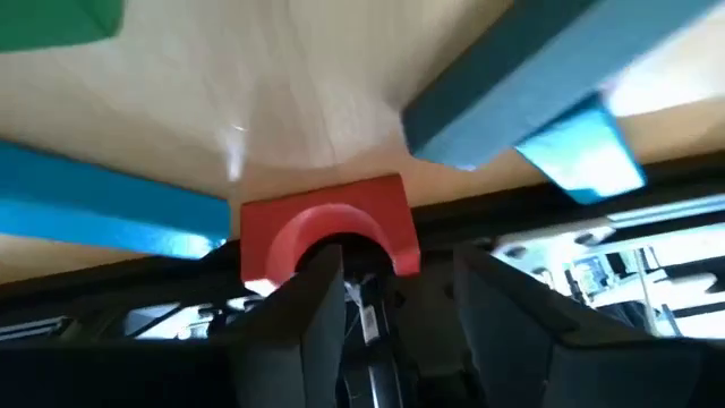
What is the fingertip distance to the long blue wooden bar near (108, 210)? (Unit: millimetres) 82 millimetres
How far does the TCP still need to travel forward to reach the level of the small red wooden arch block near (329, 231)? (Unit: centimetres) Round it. 4 centimetres
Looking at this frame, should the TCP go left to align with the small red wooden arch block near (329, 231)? Yes
